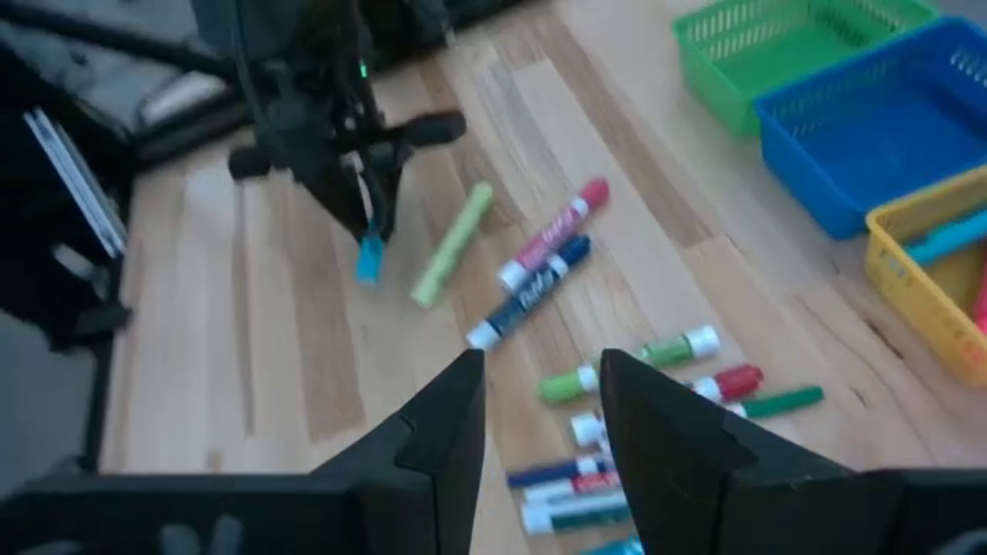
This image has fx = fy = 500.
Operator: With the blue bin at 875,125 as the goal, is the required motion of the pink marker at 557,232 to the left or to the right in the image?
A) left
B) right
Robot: B
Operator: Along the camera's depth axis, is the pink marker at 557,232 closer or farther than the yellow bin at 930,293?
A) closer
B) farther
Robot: B
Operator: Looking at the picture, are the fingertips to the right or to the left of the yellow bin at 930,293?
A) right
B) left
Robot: B
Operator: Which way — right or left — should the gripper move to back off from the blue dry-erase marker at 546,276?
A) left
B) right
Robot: A
